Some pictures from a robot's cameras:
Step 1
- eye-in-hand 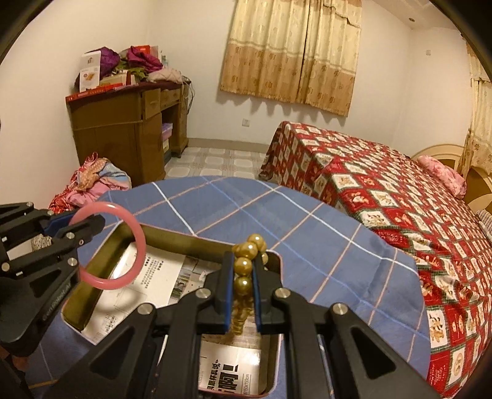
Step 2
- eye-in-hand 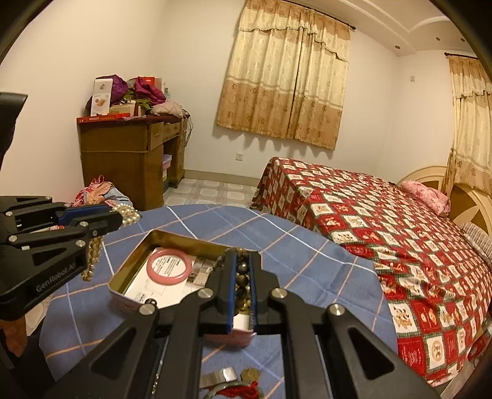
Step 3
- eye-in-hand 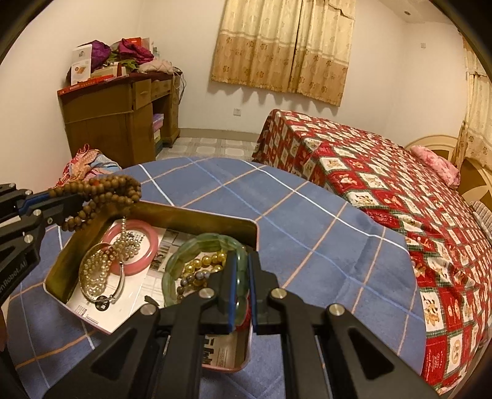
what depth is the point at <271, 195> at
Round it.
31 centimetres
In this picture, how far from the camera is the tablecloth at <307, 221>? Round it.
28 centimetres
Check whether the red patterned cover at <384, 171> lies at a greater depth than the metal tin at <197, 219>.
yes
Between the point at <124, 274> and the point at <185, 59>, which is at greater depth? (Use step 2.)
the point at <185, 59>
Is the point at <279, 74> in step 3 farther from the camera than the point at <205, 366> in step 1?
yes
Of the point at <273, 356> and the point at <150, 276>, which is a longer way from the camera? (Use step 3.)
the point at <150, 276>
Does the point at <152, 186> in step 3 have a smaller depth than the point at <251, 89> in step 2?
yes
